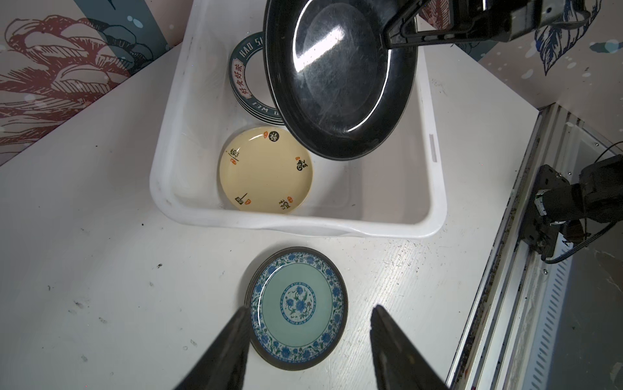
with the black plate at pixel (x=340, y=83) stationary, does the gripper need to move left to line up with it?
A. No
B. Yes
A
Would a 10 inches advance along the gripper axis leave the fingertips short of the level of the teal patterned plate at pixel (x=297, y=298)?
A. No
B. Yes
A
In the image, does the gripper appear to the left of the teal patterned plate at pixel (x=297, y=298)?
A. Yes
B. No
B
